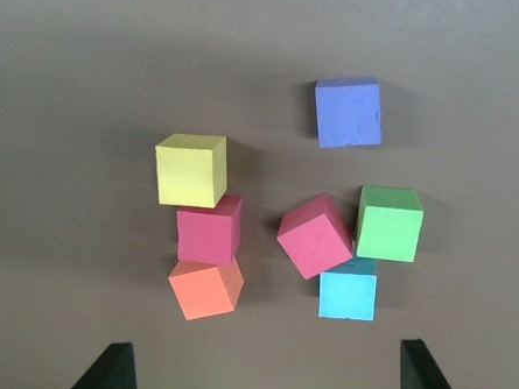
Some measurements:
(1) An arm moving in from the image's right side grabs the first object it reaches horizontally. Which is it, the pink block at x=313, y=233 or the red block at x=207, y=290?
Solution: the pink block
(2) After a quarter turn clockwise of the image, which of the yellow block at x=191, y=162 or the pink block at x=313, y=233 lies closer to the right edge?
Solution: the yellow block
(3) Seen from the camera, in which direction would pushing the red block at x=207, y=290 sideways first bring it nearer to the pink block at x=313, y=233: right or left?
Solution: right
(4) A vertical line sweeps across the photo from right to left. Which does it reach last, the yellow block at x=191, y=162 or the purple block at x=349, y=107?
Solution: the yellow block
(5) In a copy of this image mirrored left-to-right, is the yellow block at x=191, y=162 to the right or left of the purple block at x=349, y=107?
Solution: right
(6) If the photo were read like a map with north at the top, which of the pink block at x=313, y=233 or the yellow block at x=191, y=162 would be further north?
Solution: the yellow block
